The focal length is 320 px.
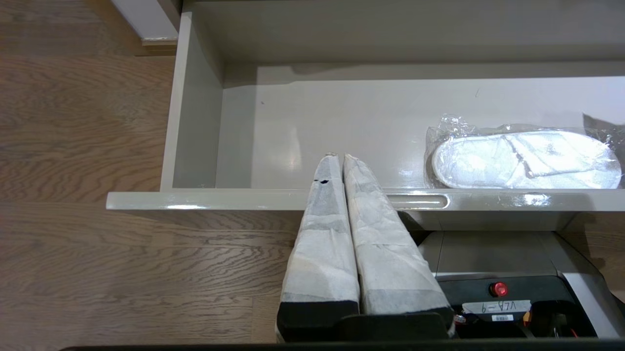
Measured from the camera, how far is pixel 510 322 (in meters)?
0.61

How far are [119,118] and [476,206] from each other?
109.5 cm

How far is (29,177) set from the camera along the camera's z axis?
990 millimetres

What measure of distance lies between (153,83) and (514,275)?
1153 millimetres

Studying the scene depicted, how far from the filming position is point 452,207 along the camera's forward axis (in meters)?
0.31

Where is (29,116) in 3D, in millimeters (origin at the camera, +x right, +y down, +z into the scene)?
(-945, -211, 1045)

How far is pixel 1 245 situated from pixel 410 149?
1.19m

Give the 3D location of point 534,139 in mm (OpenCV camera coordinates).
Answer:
(354, -66, 511)

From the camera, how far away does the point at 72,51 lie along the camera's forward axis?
1.11 meters

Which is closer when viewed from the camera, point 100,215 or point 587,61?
point 587,61

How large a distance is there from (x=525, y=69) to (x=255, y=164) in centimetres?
52.1

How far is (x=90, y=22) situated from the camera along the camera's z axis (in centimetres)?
113.9

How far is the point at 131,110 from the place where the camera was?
1037 mm

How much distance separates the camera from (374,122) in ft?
1.86

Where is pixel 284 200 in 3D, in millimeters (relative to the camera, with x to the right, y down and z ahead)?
(-29, 20, 317)

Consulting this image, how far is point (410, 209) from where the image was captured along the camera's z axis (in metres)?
0.32

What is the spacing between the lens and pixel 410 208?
315 millimetres

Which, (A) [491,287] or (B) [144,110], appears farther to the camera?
(B) [144,110]

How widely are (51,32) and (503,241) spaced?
1.56 metres

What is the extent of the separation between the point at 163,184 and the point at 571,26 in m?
0.63

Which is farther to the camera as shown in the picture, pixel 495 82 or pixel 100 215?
pixel 100 215
